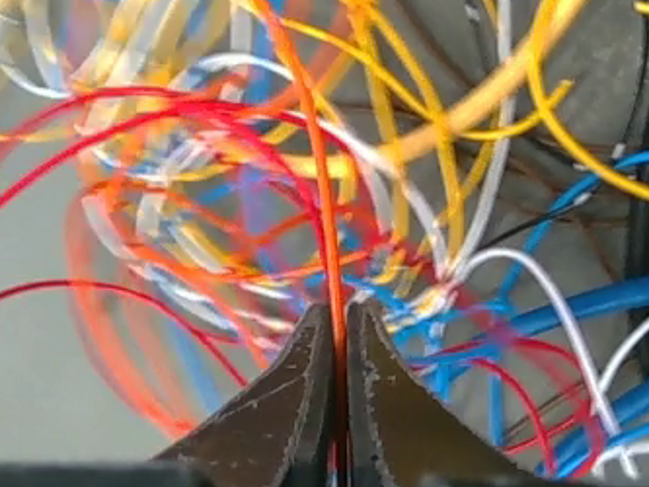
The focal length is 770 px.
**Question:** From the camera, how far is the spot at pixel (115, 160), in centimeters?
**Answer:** Roughly 24.6 cm

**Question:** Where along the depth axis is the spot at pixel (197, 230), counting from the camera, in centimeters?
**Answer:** Roughly 23.9 cm

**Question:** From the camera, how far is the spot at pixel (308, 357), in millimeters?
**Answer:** Roughly 113 mm

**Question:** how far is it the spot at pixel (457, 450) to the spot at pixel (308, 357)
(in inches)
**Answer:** Roughly 1.4 in

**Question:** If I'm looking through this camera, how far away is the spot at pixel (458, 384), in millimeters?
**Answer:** Roughly 211 mm

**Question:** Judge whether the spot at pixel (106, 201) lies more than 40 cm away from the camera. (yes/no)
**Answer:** No

